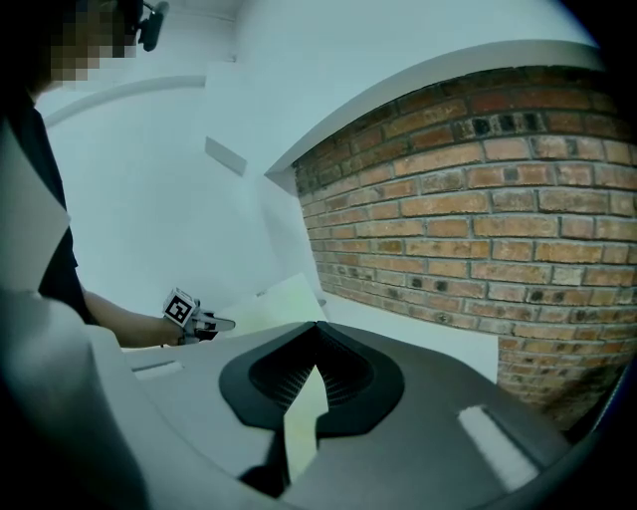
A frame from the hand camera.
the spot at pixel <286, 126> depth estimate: 416 mm
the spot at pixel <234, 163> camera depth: 617 mm
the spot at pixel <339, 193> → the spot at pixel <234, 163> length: 537 mm
